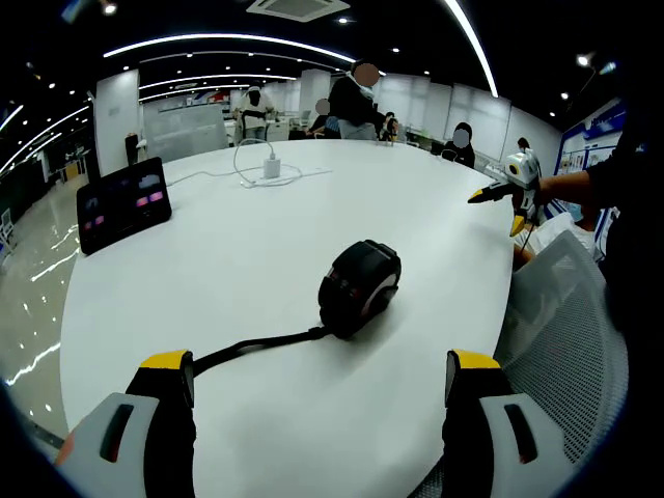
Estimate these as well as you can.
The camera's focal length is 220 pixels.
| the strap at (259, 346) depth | 193 millimetres. |
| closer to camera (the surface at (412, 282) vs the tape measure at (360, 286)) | The tape measure at (360, 286). |
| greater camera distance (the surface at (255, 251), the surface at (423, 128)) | The surface at (423, 128). |
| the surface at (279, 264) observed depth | 297 millimetres. |
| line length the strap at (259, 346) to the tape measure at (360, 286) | 113 millimetres. |
